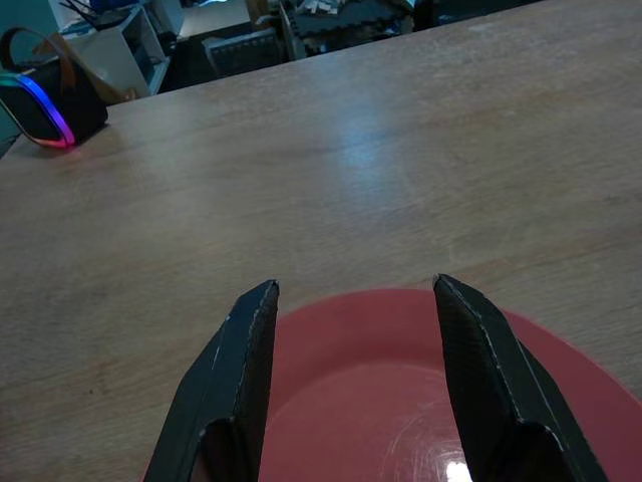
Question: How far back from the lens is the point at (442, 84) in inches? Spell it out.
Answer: Seventeen inches

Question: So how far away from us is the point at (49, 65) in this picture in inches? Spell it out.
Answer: Eighteen inches

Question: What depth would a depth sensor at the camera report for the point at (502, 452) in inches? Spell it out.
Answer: Three inches

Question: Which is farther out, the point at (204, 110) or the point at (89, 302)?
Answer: The point at (204, 110)

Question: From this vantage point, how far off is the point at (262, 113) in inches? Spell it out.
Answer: Eighteen inches

